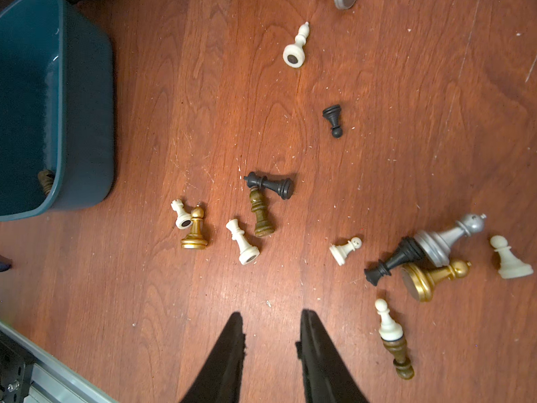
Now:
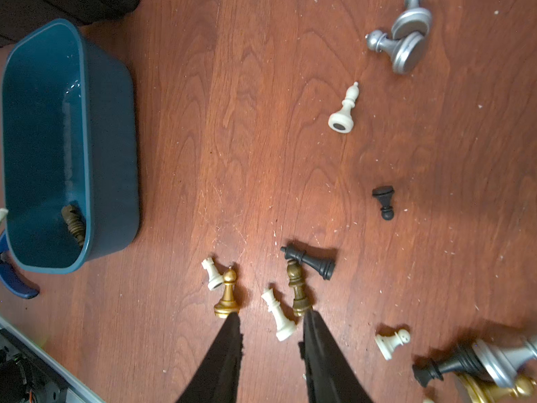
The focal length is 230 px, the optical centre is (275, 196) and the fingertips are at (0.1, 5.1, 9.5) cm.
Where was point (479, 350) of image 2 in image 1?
[419, 236]
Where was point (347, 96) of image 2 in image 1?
[299, 33]
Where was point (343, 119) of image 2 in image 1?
[295, 50]
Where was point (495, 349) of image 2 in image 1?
[432, 233]
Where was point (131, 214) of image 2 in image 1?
[105, 167]
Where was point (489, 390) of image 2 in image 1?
[430, 274]
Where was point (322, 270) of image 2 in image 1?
[280, 189]
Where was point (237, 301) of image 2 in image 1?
[205, 237]
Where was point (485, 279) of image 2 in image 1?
[423, 179]
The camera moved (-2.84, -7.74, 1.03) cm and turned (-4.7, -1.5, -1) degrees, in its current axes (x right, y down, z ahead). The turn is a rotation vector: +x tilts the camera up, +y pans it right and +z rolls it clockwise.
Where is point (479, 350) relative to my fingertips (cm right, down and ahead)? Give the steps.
Same point in image 1: (419, 236)
Lens distortion: small
With the camera's turn undone = (419, 236) rotated by (4.7, 1.5, 1) degrees = (425, 220)
Shift in y = 220 - 350 = -130 px
Pixels from centre = 220 - 196 = 24 px
Depth = (focal length * move down - pixels from centre * move ahead) / shift = (230 * (-7.74) - 24 * 1.03) / (-130) = (-1780.2 - 24.72) / (-130) = -1804.92 / (-130) = 13.9 cm
Right of the camera: about 12.4 cm
Down from the camera: about 8.8 cm
From the fingertips = (right, down, depth) - fingertips = (12.4, 8.8, 13.9) - (0.1, 5.1, 9.5) = (12.3, 3.7, 4.4) cm
Would the fingertips close on that exact spot? no
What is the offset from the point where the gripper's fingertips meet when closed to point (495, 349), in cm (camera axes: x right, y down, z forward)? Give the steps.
Same point in image 1: (432, 233)
Lens distortion: small
With the camera's turn undone = (432, 233) rotated by (4.7, 1.5, 1) degrees = (439, 217)
Shift in y = 217 - 349 = -132 px
Pixels from centre = 217 - 196 = 21 px
Depth = (focal length * move down - pixels from centre * move ahead) / shift = (230 * (-7.74) - 21 * 1.03) / (-132) = (-1780.2 - 21.63) / (-132) = -1801.83 / (-132) = 13.7 cm
Right of the camera: about 13.2 cm
Down from the camera: about 8.6 cm
From the fingertips = (right, down, depth) - fingertips = (13.2, 8.6, 13.7) - (0.1, 5.1, 9.5) = (13.1, 3.5, 4.2) cm
Would the fingertips close on that exact spot? no
